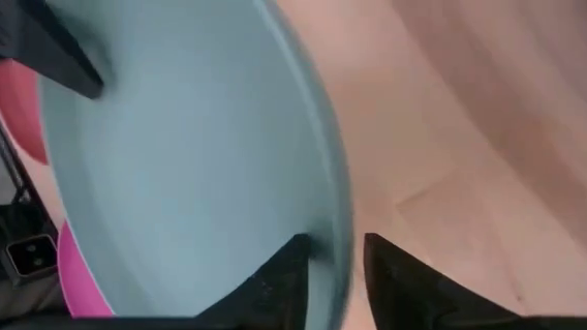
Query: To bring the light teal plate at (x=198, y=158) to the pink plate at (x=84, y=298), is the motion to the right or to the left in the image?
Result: left
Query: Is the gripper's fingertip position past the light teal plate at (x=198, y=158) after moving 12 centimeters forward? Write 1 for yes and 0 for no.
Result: 1
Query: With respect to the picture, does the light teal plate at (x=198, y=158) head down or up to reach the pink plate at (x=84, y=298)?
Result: down
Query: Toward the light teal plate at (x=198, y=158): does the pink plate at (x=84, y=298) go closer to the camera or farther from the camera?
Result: closer
